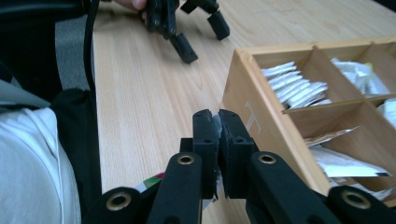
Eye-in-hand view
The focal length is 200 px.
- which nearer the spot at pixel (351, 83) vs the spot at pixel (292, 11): spot at pixel (351, 83)
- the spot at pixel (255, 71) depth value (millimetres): 171
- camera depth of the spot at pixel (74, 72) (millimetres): 1129
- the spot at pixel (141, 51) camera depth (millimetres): 295
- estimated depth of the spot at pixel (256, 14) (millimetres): 386
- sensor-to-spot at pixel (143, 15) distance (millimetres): 306
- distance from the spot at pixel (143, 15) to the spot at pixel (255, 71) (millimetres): 219
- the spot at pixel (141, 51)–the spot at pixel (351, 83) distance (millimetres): 253
